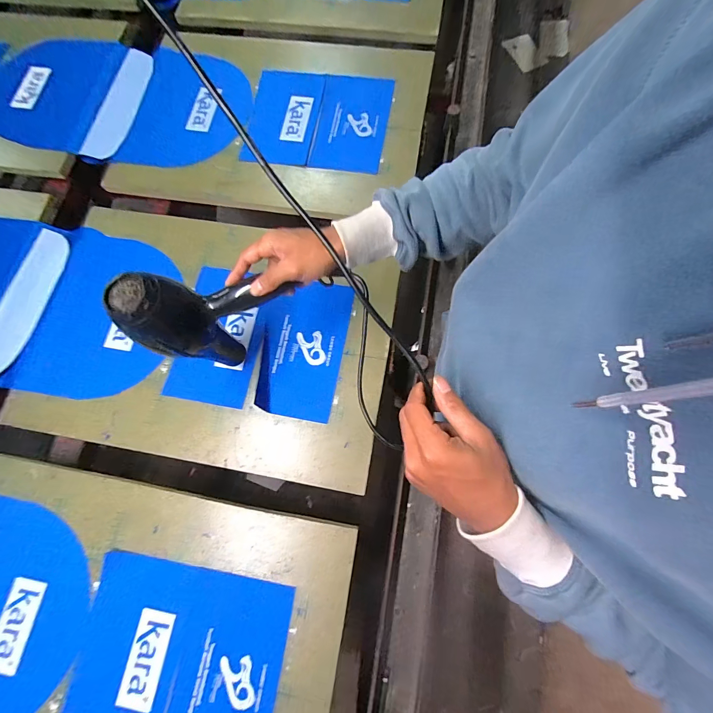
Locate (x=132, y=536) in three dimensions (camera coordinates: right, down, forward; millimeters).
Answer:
(-352, 283, 528)

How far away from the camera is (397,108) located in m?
0.718

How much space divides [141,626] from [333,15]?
3.994ft

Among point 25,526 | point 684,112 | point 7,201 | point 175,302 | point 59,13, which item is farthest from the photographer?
point 59,13

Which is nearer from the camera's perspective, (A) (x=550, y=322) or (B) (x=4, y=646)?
(A) (x=550, y=322)

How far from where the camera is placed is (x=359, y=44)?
0.766 meters

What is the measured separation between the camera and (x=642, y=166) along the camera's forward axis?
17.7cm

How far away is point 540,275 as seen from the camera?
0.257 m

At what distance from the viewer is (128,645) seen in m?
0.495

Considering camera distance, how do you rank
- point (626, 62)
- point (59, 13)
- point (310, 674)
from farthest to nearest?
point (59, 13), point (310, 674), point (626, 62)

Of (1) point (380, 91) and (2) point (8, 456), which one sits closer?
(2) point (8, 456)

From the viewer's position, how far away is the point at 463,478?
0.260 metres

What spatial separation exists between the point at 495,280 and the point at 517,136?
13.8 cm

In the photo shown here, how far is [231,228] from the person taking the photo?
0.642 metres

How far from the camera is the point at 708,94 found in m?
0.149

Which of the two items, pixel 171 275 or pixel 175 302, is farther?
pixel 171 275

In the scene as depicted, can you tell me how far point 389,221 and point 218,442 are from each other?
438 mm

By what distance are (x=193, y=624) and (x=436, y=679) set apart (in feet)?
3.407

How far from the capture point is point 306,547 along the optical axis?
515 mm

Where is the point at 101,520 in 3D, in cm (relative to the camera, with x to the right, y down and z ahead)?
(-40.4, 25.9, 53.2)

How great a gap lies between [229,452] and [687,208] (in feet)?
1.918

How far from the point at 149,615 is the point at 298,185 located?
30.43 inches

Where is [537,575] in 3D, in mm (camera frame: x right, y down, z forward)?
(148, 179, 275)
